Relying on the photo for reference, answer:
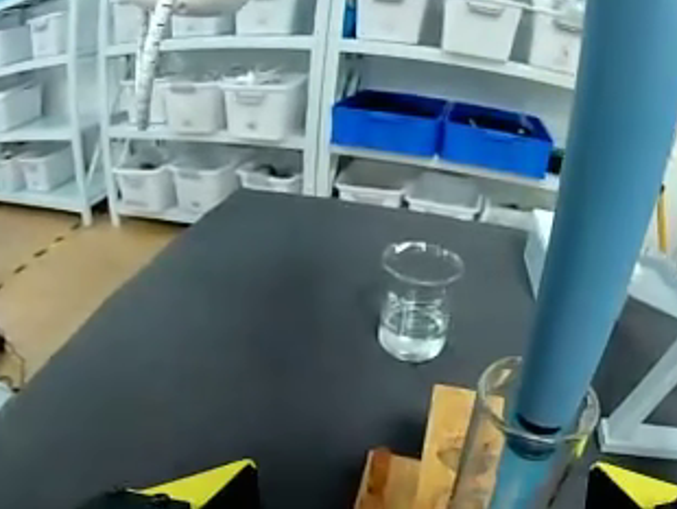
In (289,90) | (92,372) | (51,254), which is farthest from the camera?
(51,254)

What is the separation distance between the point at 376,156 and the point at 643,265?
1.345 meters

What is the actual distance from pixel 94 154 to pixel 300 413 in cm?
257.3

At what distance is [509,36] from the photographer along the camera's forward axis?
4.634ft

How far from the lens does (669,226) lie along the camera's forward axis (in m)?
2.007

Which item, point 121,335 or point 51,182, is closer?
point 121,335

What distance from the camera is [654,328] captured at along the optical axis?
0.421 meters

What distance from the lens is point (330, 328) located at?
41.7cm

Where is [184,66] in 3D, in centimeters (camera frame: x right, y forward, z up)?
(-89.7, 235.2, 105.6)

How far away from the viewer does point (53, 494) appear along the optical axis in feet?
0.794

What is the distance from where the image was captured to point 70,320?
5.384 feet

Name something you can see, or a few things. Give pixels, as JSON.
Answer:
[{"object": "beaker", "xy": [422, 298]}]

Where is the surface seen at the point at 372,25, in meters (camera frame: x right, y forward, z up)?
(0.094, 1.620, 0.884)

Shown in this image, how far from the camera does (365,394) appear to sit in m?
0.345

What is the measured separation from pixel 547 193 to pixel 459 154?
65.8cm

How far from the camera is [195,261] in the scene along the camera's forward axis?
1.693 feet

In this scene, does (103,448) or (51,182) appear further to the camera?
(51,182)

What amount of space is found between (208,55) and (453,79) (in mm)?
1296
